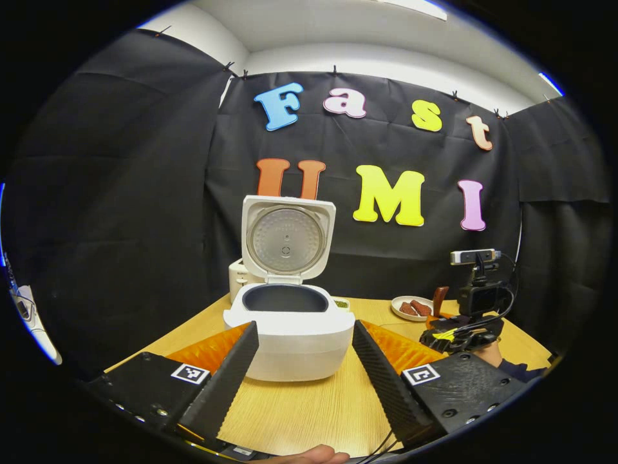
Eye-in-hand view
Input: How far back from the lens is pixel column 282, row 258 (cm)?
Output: 50.9 centimetres
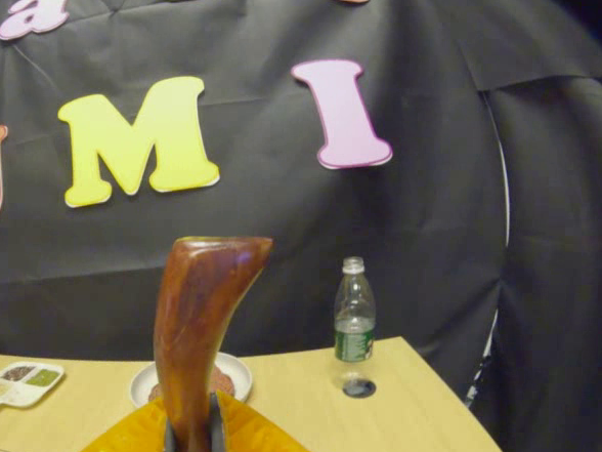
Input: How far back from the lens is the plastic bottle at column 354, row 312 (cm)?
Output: 46.0 centimetres
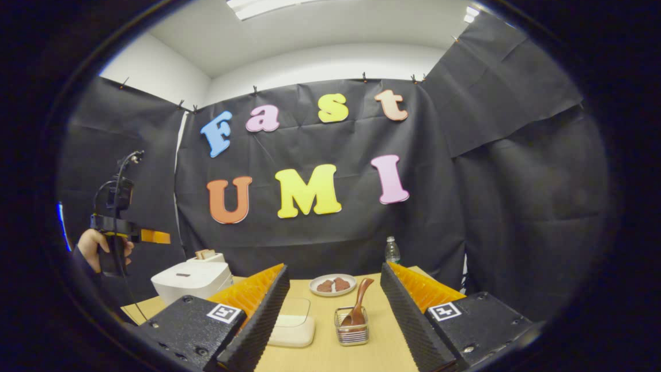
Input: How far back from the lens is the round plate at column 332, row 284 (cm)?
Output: 70.5 centimetres
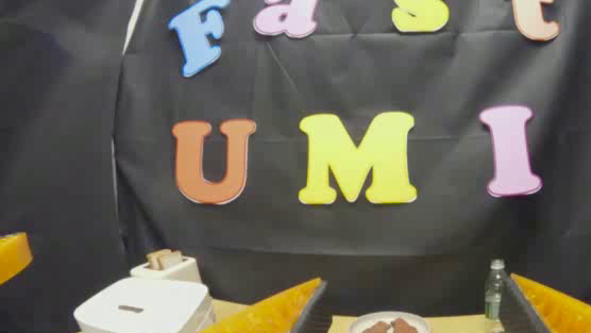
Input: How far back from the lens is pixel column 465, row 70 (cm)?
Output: 97.2 centimetres
